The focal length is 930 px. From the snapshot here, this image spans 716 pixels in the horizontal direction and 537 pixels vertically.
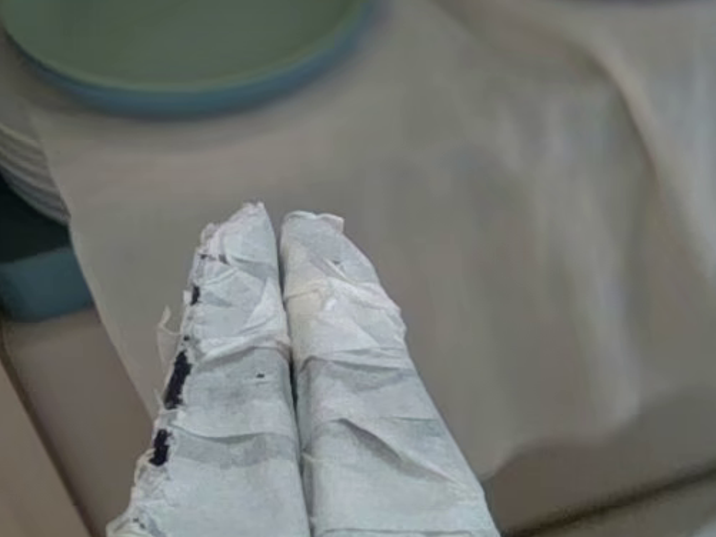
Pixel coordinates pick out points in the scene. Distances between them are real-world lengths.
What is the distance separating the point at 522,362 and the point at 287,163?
0.200m

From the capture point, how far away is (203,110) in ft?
1.423

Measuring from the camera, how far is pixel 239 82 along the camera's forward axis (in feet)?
1.401

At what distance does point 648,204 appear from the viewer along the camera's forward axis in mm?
510

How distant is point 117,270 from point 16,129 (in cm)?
8.7

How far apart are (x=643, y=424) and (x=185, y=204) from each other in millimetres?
416

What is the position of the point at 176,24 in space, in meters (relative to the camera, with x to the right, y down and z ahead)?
(-0.096, -0.127, 0.481)

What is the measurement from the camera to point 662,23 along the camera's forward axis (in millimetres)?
491

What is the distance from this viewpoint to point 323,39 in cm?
45.3

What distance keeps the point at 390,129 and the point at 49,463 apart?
0.768 feet

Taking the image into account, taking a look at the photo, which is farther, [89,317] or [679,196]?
[679,196]

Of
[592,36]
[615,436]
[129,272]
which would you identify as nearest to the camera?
[129,272]

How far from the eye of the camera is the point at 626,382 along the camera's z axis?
0.595 metres

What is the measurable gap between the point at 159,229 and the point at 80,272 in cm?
4.3

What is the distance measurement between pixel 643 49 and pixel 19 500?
38.4 cm

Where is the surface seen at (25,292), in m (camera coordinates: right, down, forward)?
(-0.155, 0.011, 0.415)

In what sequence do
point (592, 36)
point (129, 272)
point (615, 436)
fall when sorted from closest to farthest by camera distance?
point (129, 272) < point (592, 36) < point (615, 436)

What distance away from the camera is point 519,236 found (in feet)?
1.609

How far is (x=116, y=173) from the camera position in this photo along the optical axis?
41.3 cm

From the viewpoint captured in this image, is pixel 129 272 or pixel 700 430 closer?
pixel 129 272

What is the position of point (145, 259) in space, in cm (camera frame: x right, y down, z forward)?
(-9.9, -0.4, 42.0)

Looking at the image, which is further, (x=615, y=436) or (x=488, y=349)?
(x=615, y=436)

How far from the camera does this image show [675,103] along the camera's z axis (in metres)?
0.490
